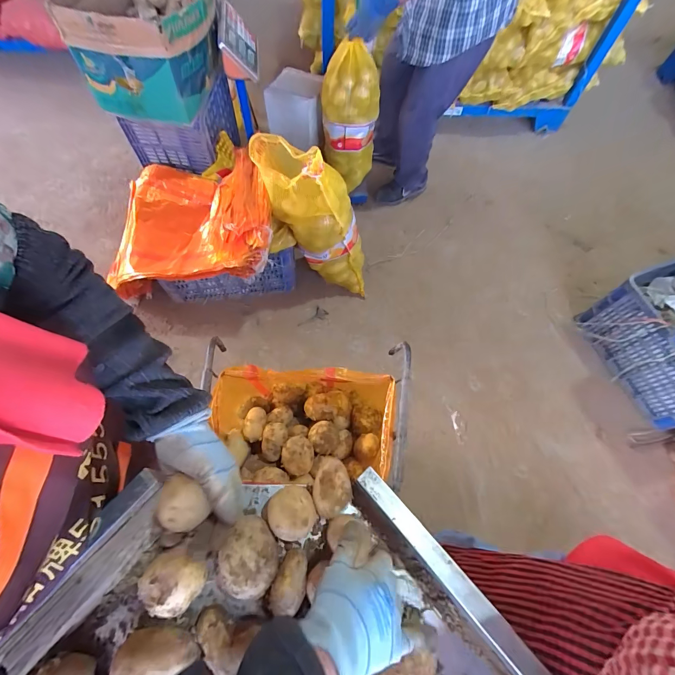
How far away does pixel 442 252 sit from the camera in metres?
1.60

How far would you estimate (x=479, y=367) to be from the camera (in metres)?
1.30

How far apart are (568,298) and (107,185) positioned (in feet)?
6.92

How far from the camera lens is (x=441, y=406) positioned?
1254 mm

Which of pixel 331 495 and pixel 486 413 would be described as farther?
pixel 486 413

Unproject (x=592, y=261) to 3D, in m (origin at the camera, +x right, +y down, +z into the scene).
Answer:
(1.185, -0.355, 1.600)

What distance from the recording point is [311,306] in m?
1.46

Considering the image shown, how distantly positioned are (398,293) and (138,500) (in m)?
1.24

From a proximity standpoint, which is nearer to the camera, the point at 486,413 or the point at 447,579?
the point at 447,579

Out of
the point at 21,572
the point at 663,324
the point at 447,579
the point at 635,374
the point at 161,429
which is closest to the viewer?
the point at 21,572

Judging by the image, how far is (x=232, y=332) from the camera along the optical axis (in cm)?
136.1

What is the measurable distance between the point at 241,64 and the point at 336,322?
36.27 inches

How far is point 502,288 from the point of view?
1.41 m

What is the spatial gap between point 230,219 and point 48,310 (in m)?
0.70

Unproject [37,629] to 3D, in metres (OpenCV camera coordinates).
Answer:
(-0.304, 0.296, 0.348)

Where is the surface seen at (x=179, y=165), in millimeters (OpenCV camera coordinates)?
(-610, -665, 1331)

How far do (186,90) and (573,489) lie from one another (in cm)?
181.6

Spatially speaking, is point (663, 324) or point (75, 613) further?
point (663, 324)

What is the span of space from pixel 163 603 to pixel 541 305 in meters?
1.51

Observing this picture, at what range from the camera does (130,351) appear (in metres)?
0.35

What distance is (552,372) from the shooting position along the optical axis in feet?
4.42

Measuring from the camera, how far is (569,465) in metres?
1.19

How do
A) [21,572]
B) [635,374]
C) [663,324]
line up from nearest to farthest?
[21,572]
[663,324]
[635,374]
